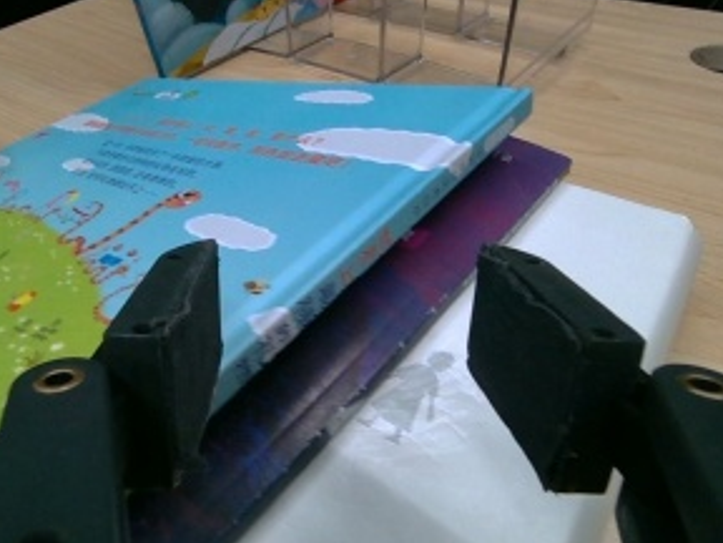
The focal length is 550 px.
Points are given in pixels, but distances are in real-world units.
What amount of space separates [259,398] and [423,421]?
0.139 feet

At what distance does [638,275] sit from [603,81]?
22.6cm

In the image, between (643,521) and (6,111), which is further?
(6,111)

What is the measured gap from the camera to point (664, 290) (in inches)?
7.01

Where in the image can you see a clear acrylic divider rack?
(425,13)

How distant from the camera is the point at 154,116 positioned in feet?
0.88

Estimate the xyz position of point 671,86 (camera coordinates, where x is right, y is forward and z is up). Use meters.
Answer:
(0.190, 0.356, 0.114)

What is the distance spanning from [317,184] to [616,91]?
257 mm

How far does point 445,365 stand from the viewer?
0.15m

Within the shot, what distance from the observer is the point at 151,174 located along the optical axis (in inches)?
8.30

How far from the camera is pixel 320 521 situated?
0.12 m

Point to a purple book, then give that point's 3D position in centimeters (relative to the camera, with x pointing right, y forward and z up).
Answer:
(400, 305), at (1.1, 16.0, -1.0)

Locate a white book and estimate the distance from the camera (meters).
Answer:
(623, 235), 0.195 meters

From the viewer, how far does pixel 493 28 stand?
42.7cm

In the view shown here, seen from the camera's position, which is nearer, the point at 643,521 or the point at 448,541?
the point at 643,521

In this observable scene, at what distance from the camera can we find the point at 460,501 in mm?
129

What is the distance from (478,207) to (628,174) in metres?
0.14

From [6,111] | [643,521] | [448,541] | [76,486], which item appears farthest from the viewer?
[6,111]

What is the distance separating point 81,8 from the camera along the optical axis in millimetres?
505

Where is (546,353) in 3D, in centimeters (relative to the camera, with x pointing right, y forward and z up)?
(2.6, 8.1, -1.2)
